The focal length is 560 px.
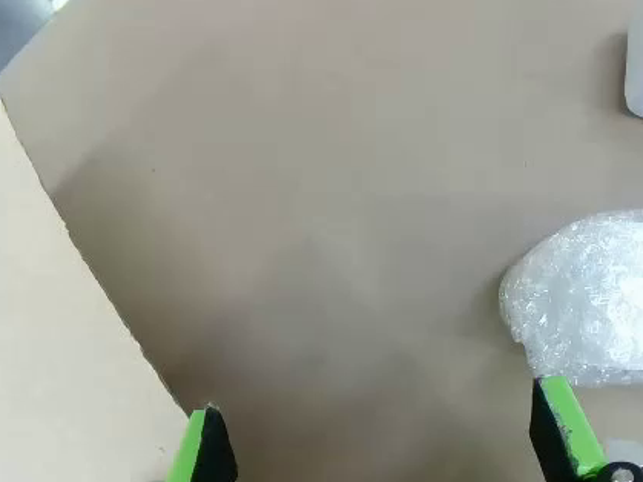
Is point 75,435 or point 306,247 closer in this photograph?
point 75,435

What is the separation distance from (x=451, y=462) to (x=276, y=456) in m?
0.081

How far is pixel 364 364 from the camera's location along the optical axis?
0.243 m

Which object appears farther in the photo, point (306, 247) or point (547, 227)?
point (306, 247)

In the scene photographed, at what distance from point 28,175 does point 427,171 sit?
16.7 cm

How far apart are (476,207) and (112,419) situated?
172 millimetres

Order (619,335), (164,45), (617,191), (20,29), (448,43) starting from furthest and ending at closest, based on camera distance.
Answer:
(20,29)
(164,45)
(448,43)
(617,191)
(619,335)

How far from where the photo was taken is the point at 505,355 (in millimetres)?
229

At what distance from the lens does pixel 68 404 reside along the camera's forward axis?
155 mm

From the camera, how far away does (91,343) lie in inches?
6.11

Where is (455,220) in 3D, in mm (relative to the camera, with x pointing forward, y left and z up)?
(242, -59, 9)

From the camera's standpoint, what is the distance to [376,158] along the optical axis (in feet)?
0.832

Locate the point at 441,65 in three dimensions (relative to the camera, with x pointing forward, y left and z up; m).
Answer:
(0.252, -0.056, 0.084)

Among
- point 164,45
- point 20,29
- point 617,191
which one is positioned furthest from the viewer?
point 20,29

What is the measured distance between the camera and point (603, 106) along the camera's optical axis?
23.1 cm

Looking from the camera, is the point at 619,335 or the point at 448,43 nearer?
the point at 619,335

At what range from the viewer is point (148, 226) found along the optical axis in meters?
0.277

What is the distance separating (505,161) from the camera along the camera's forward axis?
0.239m

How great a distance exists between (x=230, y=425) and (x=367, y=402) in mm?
67

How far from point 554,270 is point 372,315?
9.9cm

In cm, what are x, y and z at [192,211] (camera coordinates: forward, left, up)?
(27.2, 6.4, 1.5)

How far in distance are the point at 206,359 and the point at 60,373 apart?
4.25 inches

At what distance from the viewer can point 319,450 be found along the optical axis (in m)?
0.243
